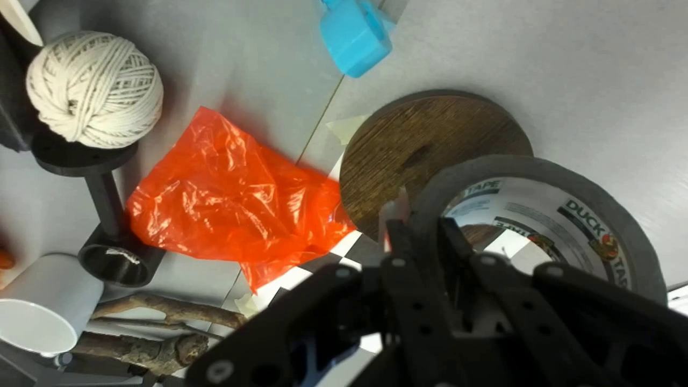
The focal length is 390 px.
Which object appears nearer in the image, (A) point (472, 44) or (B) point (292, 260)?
(A) point (472, 44)

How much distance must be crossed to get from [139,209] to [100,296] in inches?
6.53

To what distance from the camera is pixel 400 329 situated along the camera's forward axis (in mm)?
90

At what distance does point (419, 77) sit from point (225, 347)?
0.871ft

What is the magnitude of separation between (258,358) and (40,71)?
0.258m

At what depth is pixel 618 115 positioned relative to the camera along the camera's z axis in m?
0.317

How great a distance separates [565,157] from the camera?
1.125 ft

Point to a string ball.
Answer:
(94, 89)

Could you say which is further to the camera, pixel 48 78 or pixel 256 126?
pixel 256 126

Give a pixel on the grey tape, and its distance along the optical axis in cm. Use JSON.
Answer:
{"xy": [634, 226], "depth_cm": 17.0}

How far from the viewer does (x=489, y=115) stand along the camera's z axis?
0.312 m

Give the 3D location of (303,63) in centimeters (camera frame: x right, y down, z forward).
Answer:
(-3.2, -10.0, 30.1)

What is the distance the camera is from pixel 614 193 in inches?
14.27

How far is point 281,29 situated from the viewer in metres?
0.286

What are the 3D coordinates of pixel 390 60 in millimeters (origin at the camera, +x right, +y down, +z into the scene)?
(35, -102, 301)

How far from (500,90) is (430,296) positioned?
25.5 centimetres

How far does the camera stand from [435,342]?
0.277ft

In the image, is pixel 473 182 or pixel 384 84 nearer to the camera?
pixel 473 182

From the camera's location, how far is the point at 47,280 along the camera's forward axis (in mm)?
400
